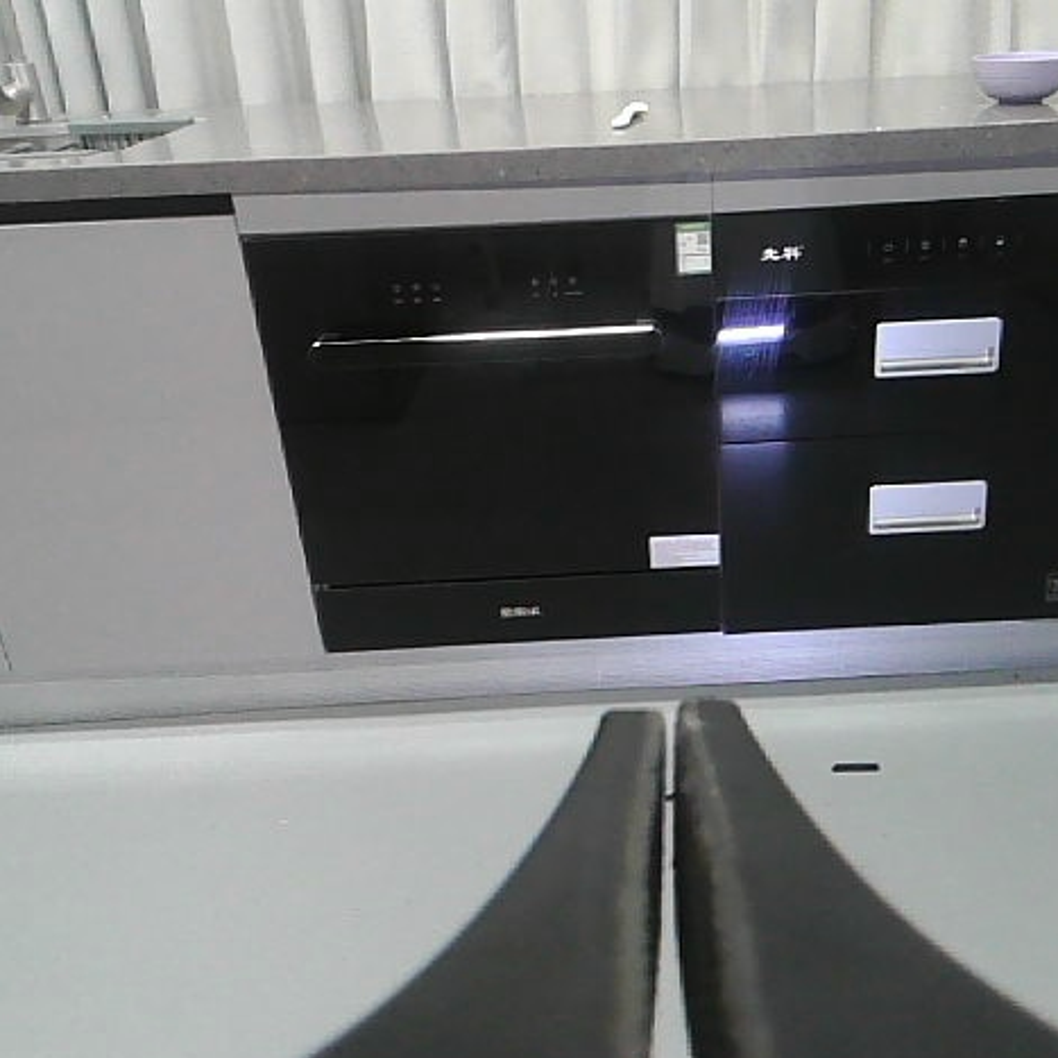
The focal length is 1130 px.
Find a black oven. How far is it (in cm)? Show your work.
Position in the image: (495, 431)
Edges: (285, 444), (715, 422)
Size in the image = √((715 - 285)² + (444 - 422)²) = 431 px
Physical size ≈ 57.1 cm
Distance = focal length · physical size / size in the image = 1130 · 57.1 / 431 = 149.7 cm
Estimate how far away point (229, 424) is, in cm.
148.5
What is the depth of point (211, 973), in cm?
125.0
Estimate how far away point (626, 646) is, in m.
1.670
